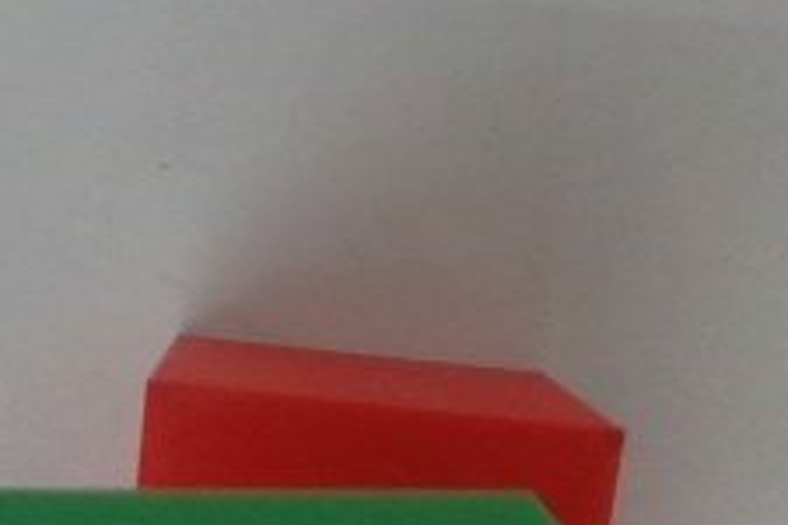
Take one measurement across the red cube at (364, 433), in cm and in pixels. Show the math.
Actual size ≈ 5.1 cm
Edges: (144, 395), (616, 478)
Size in the image = √((616 − 144)² + (478 − 395)²) = 479 px
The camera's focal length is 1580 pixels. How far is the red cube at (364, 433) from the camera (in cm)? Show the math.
Depth = focal length × actual size ÷ size in the image = 1580 × 5.1 ÷ 479 = 16.8 cm
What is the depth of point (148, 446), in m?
0.170
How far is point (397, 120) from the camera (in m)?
0.208
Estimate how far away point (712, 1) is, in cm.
20.5
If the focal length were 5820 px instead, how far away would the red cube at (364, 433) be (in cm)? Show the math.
Depth = focal length × actual size ÷ size in the image = 5820 × 5.1 ÷ 479 = 62.0 cm
